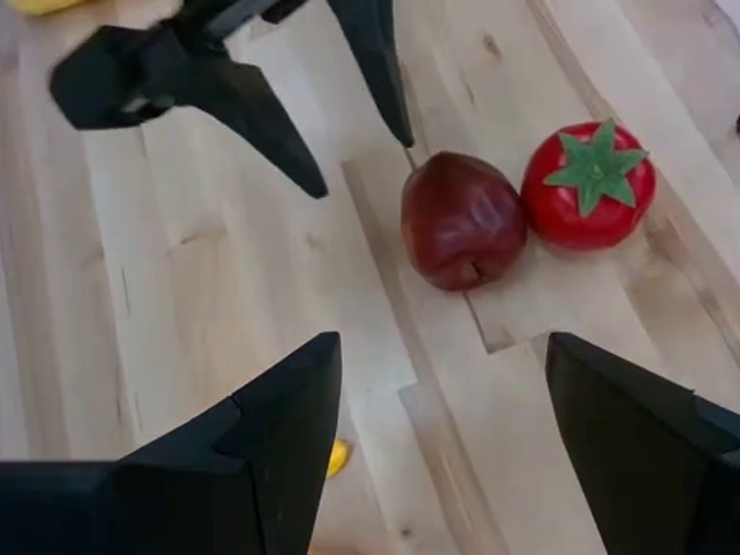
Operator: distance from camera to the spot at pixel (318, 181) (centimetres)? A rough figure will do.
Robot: The depth is 22 cm.
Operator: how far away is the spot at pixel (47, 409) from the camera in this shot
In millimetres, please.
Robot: 341 mm from the camera.
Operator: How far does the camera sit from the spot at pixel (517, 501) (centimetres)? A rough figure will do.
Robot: Around 26 cm.
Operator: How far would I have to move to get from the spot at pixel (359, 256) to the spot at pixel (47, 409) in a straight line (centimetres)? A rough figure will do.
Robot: Roughly 23 cm.
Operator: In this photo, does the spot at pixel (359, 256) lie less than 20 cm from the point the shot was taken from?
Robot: no
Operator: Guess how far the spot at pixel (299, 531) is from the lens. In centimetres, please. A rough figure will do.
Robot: That's 8 cm.
